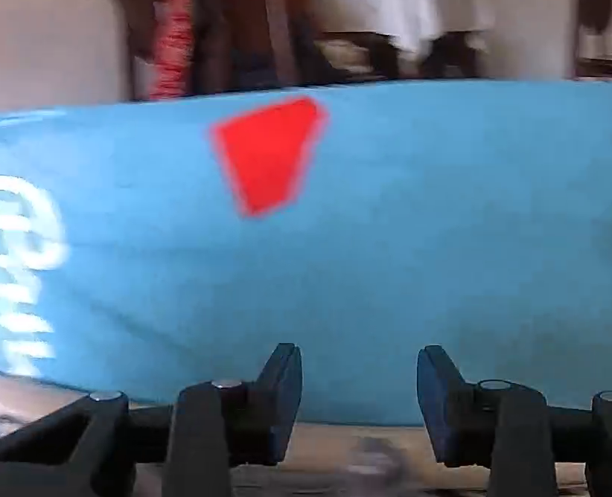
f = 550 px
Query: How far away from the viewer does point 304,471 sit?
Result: 243 mm
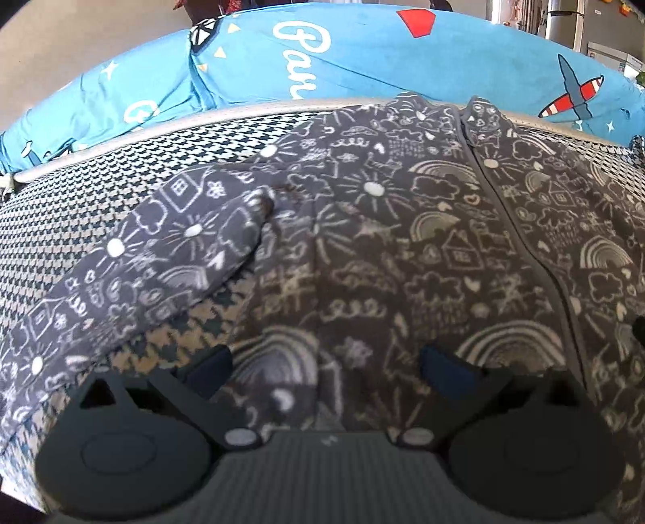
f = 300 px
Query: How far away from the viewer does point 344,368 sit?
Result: 122 mm
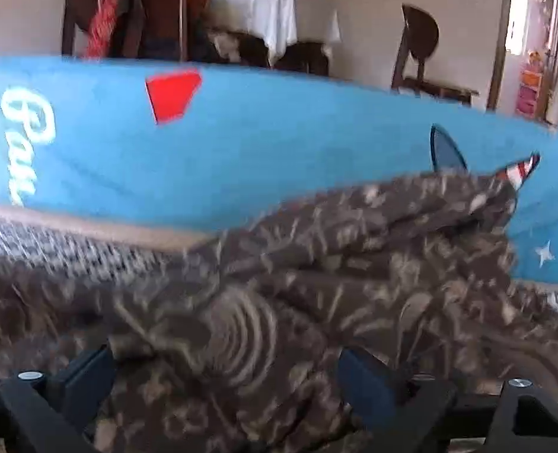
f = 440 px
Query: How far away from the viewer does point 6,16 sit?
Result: 1415 mm
